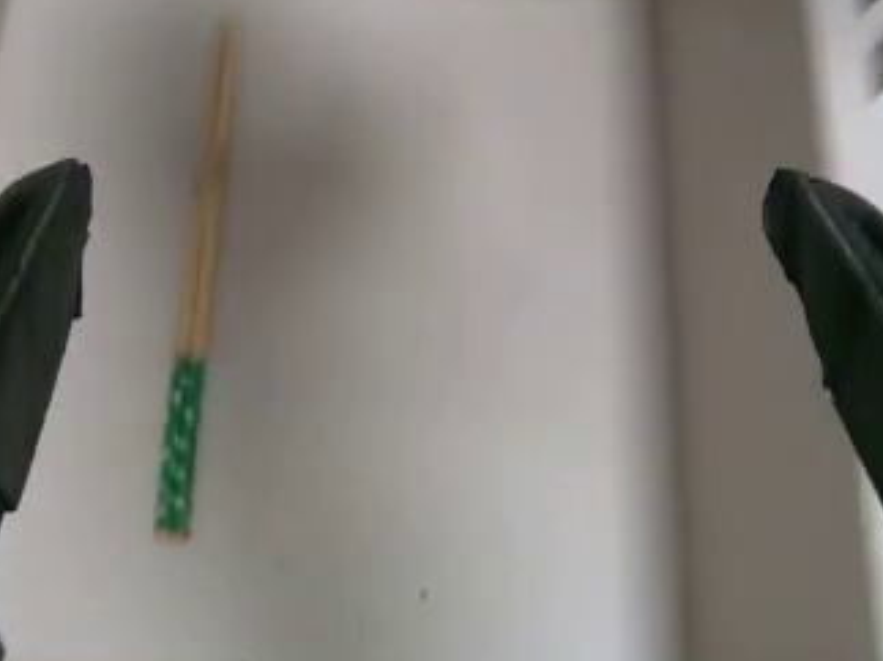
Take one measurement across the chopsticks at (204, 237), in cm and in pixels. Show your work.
True size ≈ 23.4 cm
Edges: (171, 537), (228, 24)
Size in pixels = √((228 − 171)² + (537 − 24)²) = 516 px
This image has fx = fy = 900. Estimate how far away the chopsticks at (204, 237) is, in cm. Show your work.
Depth = focal length × true size / size in pixels = 900 × 23.4 / 516 = 40.8 cm
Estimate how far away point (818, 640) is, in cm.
26.9
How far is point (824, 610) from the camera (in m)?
0.266
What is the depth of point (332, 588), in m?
0.359
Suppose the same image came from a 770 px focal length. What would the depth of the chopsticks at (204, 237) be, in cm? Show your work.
Depth = focal length × true size / size in pixels = 770 × 23.4 / 516 = 34.9 cm
